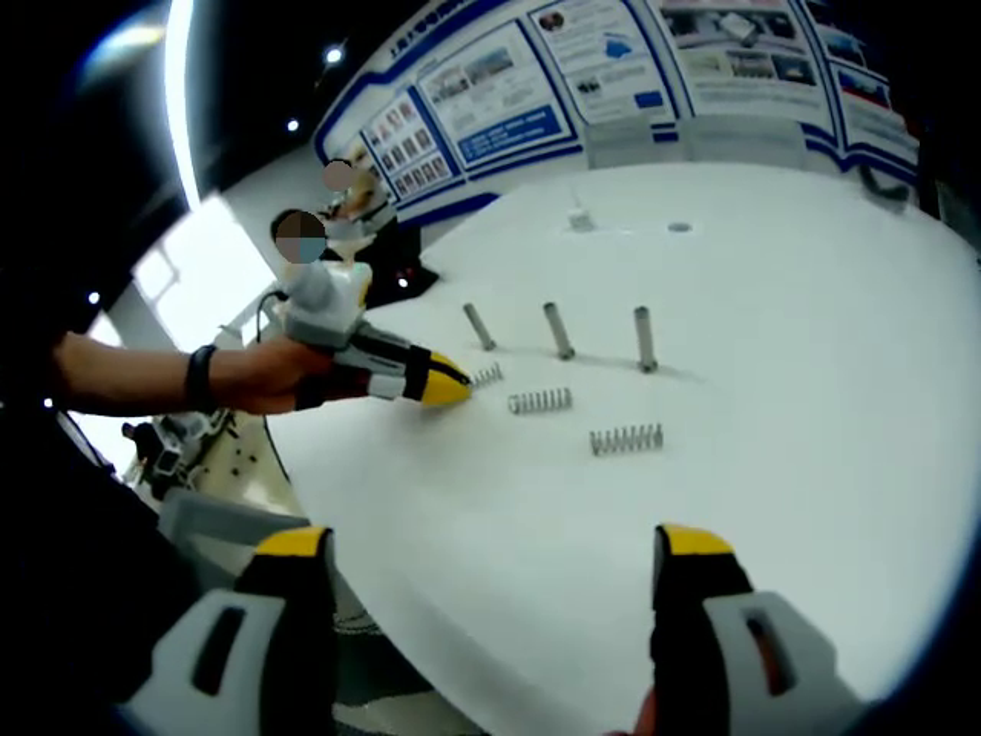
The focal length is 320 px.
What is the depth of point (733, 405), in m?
0.19
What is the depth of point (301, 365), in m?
0.23
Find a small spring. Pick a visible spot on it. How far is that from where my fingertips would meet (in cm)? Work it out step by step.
Where the fingertips would meet: at (505, 527), depth ~ 12.5 cm
Small spring: at (549, 399), depth ~ 26.8 cm
Forward = object depth - fingertip depth = 26.8 - 12.5 = 14.3 cm
Right of the fingertips ~ 4.1 cm
Down from the fingertips ~ -4.6 cm
Straight-line distance = sqrt(forward**2 + right**2 + down**2) = sqrt(14.3**2 + 4.1**2 + (-4.6)**2) = 15.6 cm
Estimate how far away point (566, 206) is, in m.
0.66
